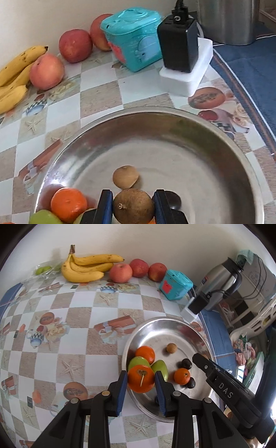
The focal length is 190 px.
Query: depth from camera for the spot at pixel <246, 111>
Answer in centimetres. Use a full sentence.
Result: The camera sees the spot at pixel <246, 111> at a depth of 21.7cm.
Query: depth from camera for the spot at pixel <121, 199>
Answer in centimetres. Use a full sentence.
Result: The camera sees the spot at pixel <121, 199> at a depth of 10.3cm.
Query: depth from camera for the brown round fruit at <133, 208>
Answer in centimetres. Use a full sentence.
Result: The camera sees the brown round fruit at <133, 208> at a depth of 9.9cm.
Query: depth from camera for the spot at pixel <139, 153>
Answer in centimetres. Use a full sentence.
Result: The camera sees the spot at pixel <139, 153> at a depth of 21.5cm.
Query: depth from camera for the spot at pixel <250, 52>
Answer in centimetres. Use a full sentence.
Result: The camera sees the spot at pixel <250, 52> at a depth of 29.2cm.
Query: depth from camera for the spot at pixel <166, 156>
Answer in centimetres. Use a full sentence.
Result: The camera sees the spot at pixel <166, 156> at a depth of 20.5cm.
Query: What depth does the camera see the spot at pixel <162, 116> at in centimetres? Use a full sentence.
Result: Along the camera's viewing axis, the spot at pixel <162, 116> is 20.6cm out.
